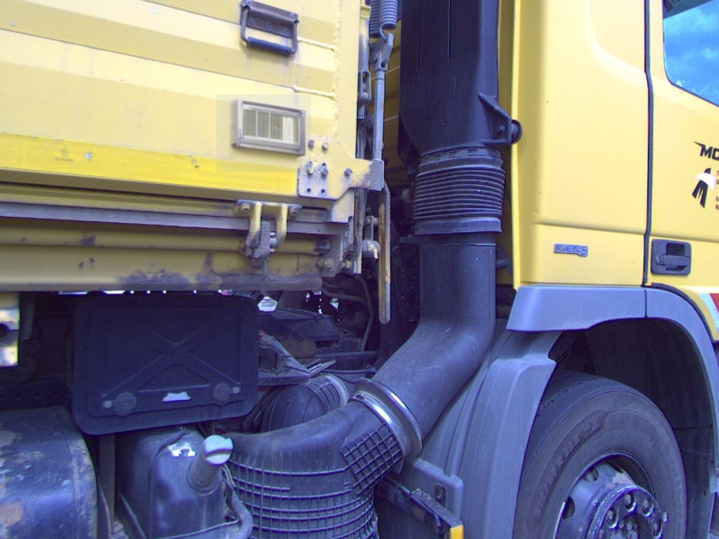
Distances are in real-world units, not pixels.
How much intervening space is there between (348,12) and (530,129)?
701 millimetres

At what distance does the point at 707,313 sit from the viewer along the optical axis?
2247 mm

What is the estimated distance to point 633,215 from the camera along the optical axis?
1803mm

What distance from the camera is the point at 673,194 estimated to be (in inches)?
80.8

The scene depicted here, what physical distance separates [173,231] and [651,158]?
162 centimetres

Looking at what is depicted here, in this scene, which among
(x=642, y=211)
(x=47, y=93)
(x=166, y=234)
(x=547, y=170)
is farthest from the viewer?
(x=642, y=211)

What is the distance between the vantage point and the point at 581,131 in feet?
5.35

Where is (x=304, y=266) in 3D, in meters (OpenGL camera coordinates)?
(-0.29, 0.02, -2.96)

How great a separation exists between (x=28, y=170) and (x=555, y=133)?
4.19ft

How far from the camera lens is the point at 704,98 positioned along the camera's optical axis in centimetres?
222

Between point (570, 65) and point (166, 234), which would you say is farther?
point (570, 65)

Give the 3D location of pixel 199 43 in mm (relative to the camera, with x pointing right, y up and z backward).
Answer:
(-313, 427, -1057)

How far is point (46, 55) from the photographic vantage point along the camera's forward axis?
1.16 m

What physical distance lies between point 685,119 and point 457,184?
99 cm

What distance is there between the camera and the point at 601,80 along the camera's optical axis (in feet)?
5.94

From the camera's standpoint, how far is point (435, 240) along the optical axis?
1669 mm

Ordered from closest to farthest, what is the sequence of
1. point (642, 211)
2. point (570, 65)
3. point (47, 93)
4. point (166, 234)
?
point (166, 234) → point (47, 93) → point (570, 65) → point (642, 211)

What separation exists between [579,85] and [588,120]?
0.55 ft

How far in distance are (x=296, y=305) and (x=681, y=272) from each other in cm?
194

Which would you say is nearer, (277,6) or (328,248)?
(277,6)

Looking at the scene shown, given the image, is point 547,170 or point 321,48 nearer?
point 321,48

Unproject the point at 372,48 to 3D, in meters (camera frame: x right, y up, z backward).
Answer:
(0.03, 0.49, -1.26)

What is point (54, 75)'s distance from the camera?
3.87 ft
